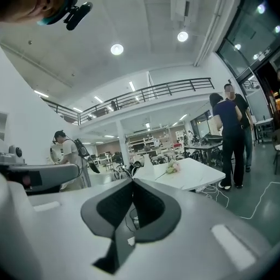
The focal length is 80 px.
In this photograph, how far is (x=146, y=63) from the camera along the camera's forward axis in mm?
3327

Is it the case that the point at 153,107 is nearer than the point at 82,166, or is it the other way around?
the point at 82,166

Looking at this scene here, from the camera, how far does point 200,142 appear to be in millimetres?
1625

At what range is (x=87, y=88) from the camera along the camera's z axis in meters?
3.863

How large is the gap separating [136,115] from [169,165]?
3.070 metres

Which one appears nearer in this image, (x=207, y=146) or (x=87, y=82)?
(x=207, y=146)

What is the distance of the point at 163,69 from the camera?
11.635ft

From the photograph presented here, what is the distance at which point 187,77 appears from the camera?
3304 mm

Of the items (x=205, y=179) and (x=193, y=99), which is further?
(x=193, y=99)

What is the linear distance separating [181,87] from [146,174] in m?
4.178

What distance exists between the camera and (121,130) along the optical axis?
3475mm

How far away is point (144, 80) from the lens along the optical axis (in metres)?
5.097

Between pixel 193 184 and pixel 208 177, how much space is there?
122 millimetres

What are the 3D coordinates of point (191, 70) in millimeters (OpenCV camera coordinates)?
(2833, -3689, 3249)

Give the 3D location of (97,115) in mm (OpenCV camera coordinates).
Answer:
(-2320, -1320, 4045)

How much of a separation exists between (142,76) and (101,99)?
388.6cm

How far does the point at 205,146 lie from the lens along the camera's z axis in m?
1.391
